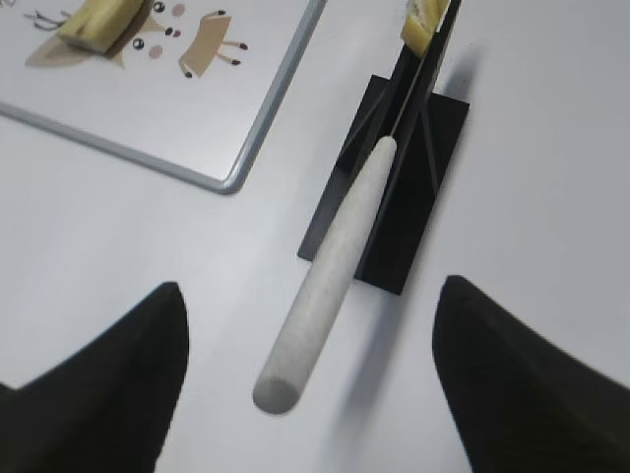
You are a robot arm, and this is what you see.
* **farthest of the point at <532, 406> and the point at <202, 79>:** The point at <202, 79>.
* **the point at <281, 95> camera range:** 0.382 m.
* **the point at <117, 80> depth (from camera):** 0.392 m.
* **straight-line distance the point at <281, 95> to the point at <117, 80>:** 0.133 m.
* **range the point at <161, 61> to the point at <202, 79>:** 0.038 m.
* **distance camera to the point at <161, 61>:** 0.393 m.
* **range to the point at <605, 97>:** 0.366 m.
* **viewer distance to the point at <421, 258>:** 0.345 m.
